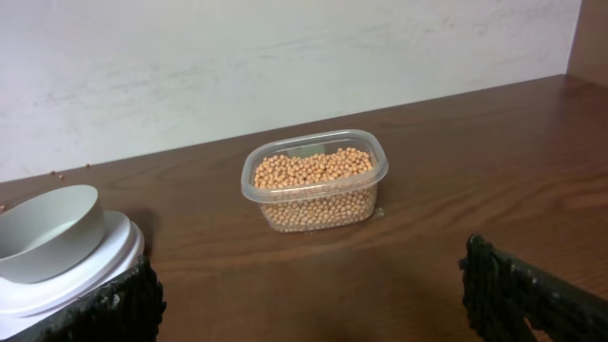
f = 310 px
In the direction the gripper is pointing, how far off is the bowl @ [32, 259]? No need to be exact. That'd be 6in.
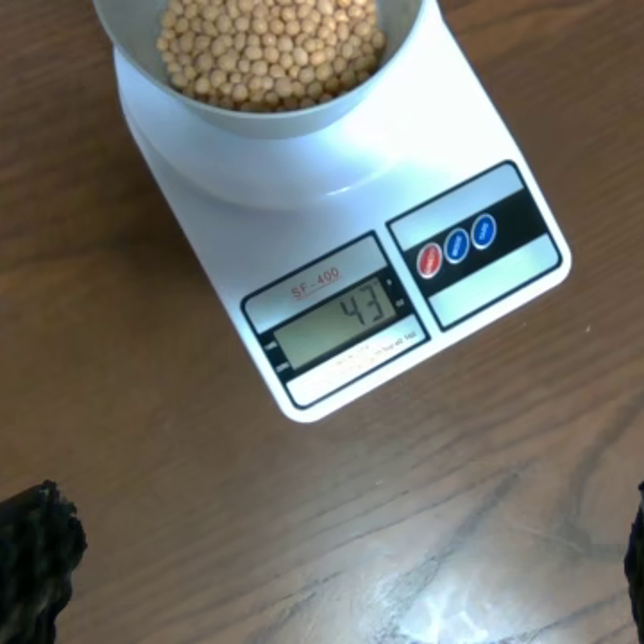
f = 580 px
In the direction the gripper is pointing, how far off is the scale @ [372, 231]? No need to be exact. That'd be 7in.
